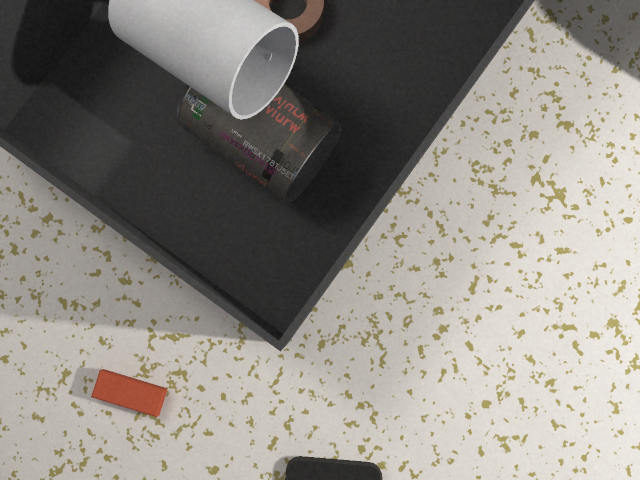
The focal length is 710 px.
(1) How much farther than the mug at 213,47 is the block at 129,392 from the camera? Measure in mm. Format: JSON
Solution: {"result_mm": 112}
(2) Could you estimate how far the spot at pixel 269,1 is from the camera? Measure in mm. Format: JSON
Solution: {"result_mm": 594}
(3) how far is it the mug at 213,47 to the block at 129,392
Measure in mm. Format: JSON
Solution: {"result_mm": 279}
